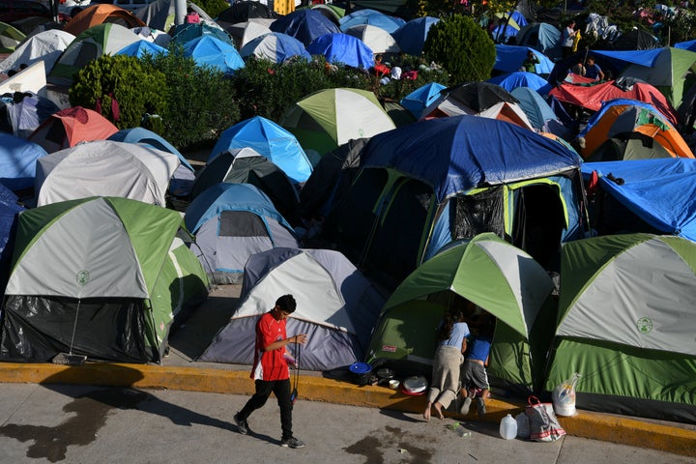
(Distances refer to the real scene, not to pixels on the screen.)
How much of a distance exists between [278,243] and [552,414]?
5.02m

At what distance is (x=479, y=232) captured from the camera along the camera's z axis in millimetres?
10625

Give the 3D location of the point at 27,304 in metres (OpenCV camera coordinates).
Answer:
(-3.36, 0.75, 9.03)

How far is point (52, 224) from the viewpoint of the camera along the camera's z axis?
9195mm

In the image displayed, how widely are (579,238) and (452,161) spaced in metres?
2.22

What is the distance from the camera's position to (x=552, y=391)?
26.5ft

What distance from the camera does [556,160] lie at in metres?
11.0

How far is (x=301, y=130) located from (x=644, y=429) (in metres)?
10.1

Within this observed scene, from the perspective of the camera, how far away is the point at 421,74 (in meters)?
21.1

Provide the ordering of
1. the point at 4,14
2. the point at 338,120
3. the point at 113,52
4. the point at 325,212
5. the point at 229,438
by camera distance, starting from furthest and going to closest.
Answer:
the point at 4,14 → the point at 113,52 → the point at 338,120 → the point at 325,212 → the point at 229,438

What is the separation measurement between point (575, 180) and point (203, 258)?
16.2ft

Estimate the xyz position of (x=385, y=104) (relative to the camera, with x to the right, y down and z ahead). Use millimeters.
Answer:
(783, -2676, 18156)

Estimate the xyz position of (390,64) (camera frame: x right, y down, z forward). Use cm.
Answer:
(113, -451, 2320)

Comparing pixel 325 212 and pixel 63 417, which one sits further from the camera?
pixel 325 212

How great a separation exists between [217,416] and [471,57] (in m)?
17.2

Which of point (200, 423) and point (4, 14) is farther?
point (4, 14)

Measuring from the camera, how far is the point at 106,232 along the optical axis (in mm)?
9258

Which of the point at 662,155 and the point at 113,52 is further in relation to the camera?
the point at 113,52

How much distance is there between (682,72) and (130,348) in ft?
56.0

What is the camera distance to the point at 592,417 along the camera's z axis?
7801 millimetres

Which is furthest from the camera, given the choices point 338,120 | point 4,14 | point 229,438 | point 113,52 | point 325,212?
point 4,14

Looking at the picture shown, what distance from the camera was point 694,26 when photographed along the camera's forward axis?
2970cm

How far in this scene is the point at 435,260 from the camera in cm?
896
